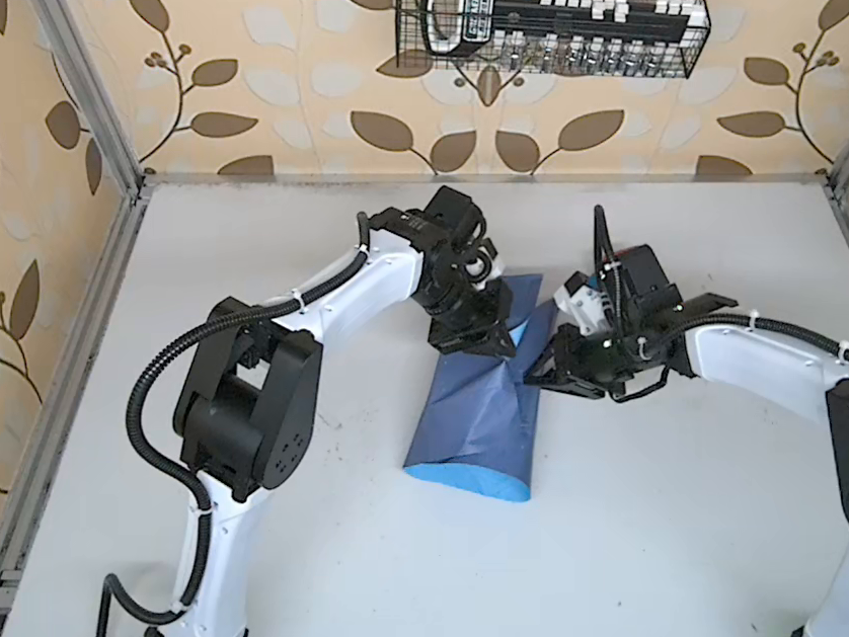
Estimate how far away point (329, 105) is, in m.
1.15
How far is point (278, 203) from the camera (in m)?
1.25
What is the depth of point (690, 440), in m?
0.91
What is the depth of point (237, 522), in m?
0.58
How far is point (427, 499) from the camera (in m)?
0.88
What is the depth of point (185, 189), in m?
1.22
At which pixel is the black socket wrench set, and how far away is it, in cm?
(572, 26), 84.7 cm
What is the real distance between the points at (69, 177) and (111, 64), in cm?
18.1
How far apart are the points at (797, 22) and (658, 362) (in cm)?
61.3
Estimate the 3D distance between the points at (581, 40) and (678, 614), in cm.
65.7
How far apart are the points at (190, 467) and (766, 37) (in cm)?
93.7
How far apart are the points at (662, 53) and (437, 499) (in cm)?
59.2
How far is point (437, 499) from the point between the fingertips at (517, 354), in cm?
19.6
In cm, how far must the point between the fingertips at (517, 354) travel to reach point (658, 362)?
23.8
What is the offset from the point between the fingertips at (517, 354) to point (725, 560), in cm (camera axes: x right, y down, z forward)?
23.1, 22.6, -6.5
